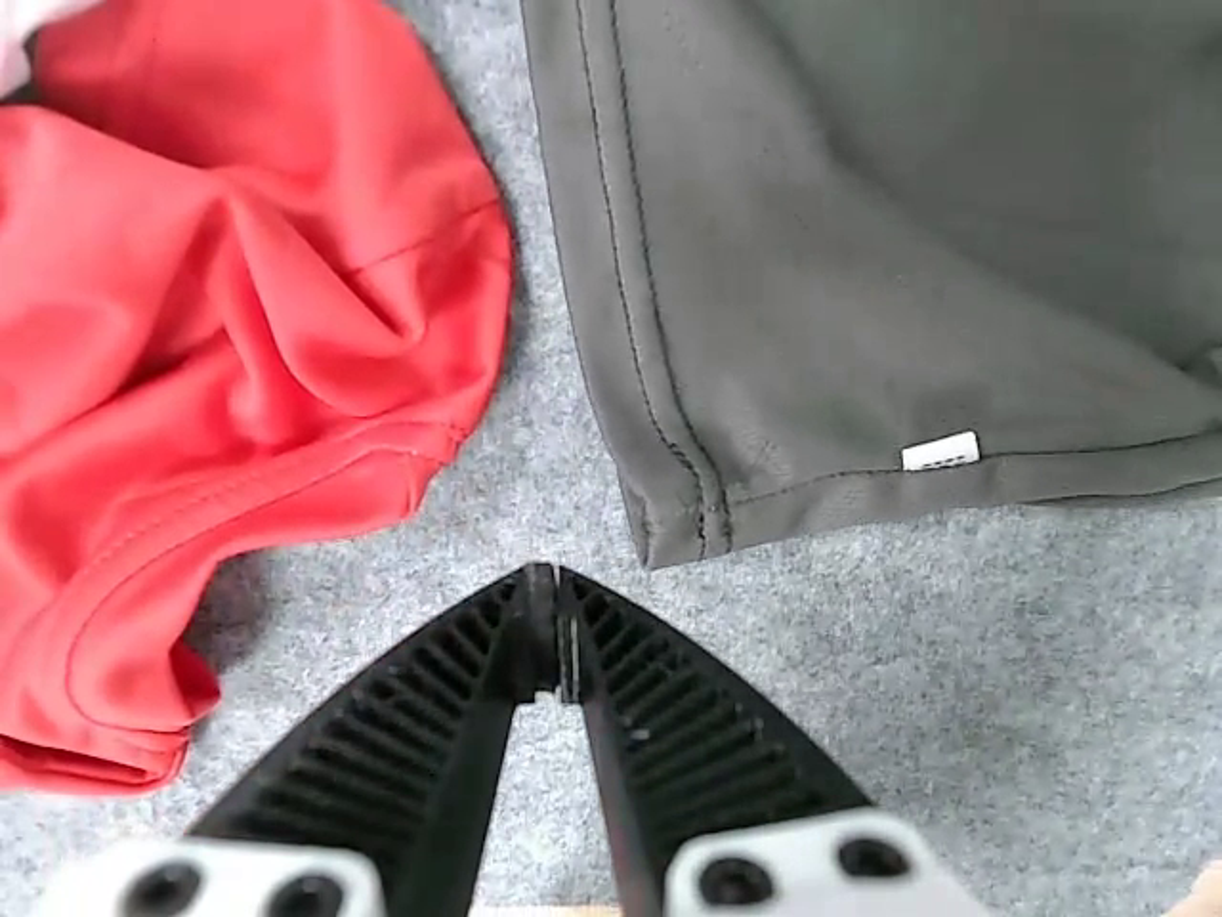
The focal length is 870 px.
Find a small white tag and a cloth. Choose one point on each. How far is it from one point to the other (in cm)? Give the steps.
Small white tag: pixel (957, 449), depth ~ 20.6 cm
Cloth: pixel (302, 419), depth ~ 19.4 cm
Offset in the image plane ~ 15.1 cm
Depth offset = 20.6 - 19.4 = 1.2 cm
Distance = sqrt(offset in the image plane**2 + depth offset**2) = sqrt(15.1**2 + 1.2**2) = 15.1 cm
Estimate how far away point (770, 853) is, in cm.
7.4
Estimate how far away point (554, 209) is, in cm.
19.8
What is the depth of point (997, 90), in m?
0.188
